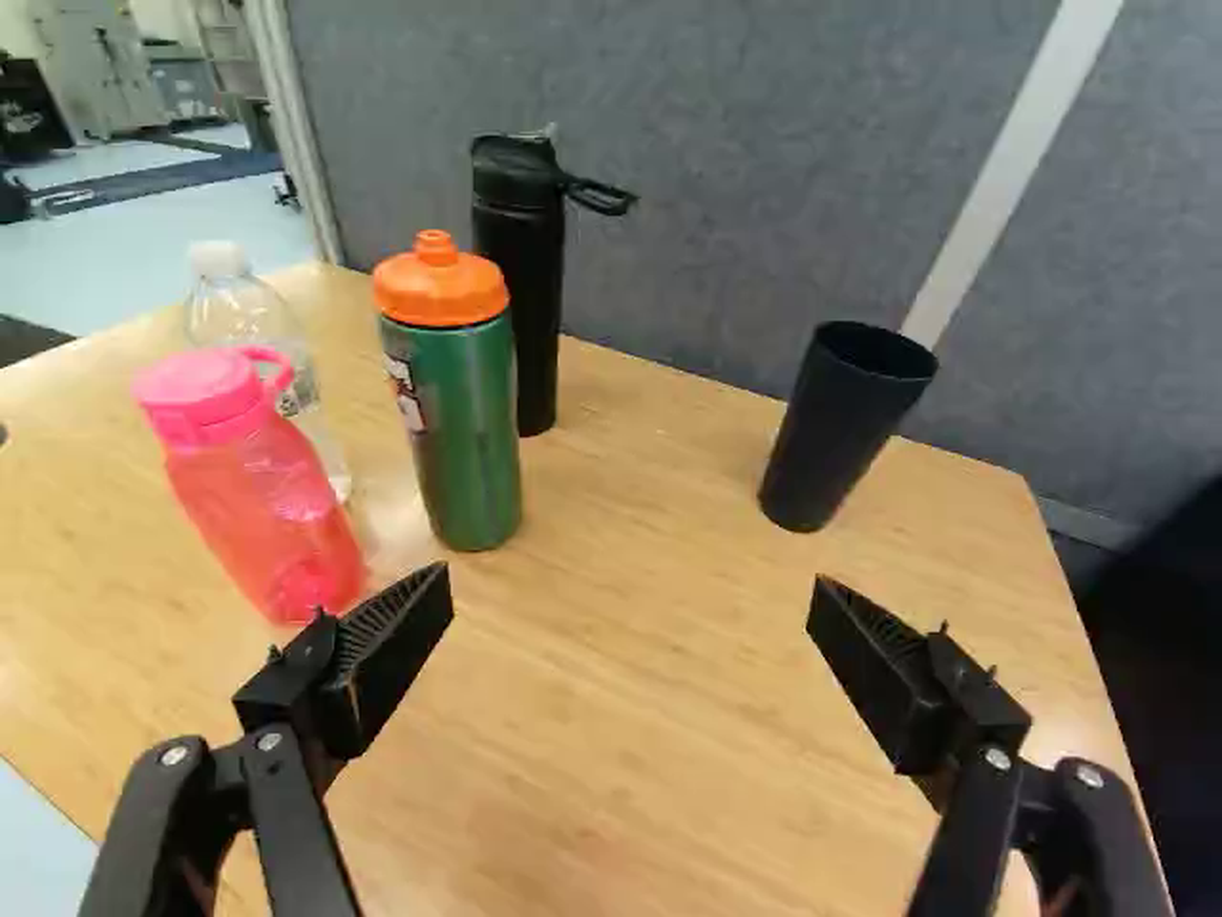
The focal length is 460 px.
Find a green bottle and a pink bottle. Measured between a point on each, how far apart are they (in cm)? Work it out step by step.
Green bottle: pixel (443, 300), depth ~ 23.1 cm
Pink bottle: pixel (249, 478), depth ~ 22.3 cm
Gap in the image plane ~ 13.0 cm
Depth gap = 23.1 - 22.3 = 0.8 cm
Straight-line distance = sqrt(gap in the image plane**2 + depth gap**2) = sqrt(13.0**2 + 0.8**2) = 13.0 cm
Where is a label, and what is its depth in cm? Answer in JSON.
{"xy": [396, 367], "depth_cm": 25.3}
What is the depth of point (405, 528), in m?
0.365
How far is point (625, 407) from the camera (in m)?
0.530
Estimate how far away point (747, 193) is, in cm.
48.8
